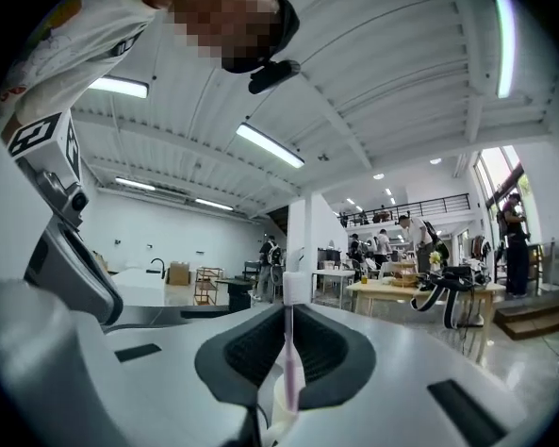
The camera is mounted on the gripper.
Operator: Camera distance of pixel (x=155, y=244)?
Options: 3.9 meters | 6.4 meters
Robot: 3.9 meters
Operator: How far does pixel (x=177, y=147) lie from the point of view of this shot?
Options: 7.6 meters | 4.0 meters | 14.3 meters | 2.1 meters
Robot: 2.1 meters
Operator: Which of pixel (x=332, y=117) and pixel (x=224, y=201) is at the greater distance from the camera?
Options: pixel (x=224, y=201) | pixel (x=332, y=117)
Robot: pixel (x=224, y=201)
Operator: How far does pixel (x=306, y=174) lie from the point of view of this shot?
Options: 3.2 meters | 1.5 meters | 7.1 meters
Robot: 3.2 meters
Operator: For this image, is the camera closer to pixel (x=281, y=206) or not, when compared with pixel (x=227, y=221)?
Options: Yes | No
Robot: Yes
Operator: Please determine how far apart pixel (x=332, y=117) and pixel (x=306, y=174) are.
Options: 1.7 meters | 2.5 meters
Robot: 1.7 meters
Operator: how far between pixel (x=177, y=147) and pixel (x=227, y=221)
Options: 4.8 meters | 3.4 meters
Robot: 3.4 meters
